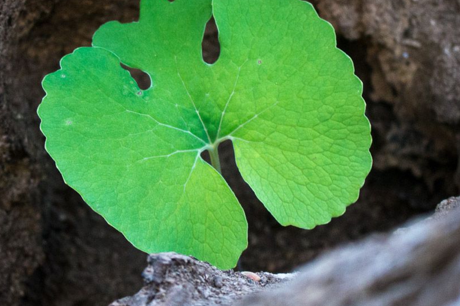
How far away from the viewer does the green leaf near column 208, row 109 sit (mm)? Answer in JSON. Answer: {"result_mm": 229}
